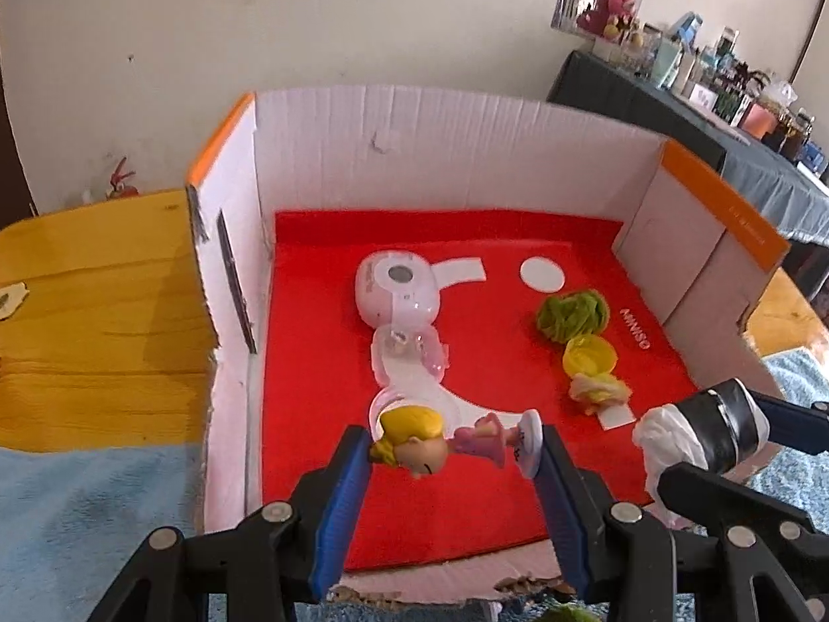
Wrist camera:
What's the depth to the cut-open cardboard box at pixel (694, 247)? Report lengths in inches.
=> It's 9 inches away.
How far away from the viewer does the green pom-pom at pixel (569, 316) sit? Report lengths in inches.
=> The depth is 9 inches.
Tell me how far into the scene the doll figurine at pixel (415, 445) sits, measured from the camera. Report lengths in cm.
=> Close to 11 centimeters.
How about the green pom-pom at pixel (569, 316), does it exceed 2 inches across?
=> No.
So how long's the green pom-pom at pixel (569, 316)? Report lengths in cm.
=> It comes to about 5 centimeters.
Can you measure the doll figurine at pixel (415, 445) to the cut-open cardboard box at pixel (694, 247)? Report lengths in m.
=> Close to 0.23 meters.
